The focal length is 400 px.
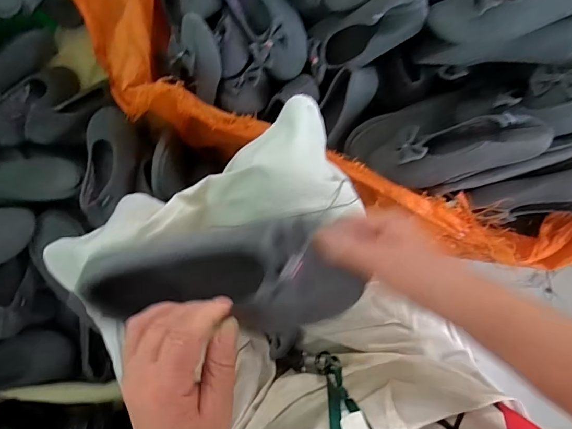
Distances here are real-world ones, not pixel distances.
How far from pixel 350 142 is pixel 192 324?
0.499 m

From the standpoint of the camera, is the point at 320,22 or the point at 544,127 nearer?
the point at 544,127

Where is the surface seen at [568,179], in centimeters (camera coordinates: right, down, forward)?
(40.7, -4.9, 59.6)

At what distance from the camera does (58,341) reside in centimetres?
73.1

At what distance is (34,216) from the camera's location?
684mm

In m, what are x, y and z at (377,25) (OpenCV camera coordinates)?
(0.135, -0.281, 0.614)

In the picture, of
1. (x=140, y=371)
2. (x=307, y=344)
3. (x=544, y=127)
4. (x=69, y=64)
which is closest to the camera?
(x=140, y=371)

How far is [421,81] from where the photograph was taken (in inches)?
27.20

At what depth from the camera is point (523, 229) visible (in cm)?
72.3

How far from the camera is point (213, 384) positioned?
10.25 inches

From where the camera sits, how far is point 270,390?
42.5 centimetres

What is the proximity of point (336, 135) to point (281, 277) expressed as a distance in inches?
17.26

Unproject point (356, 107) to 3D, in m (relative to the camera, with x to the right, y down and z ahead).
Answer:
(0.117, -0.180, 0.688)

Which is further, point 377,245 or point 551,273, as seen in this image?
point 551,273

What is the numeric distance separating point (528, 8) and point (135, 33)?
0.604 metres

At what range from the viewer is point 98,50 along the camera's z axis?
75.9 cm

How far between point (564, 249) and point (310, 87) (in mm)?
493

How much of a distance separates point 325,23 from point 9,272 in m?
0.686

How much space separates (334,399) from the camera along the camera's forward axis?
31.1cm

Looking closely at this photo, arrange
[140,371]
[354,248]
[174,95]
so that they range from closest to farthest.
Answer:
[140,371] → [354,248] → [174,95]

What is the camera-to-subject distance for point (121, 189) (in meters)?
0.677

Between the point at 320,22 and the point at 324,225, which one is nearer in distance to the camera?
the point at 324,225

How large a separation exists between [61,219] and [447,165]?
0.658 m
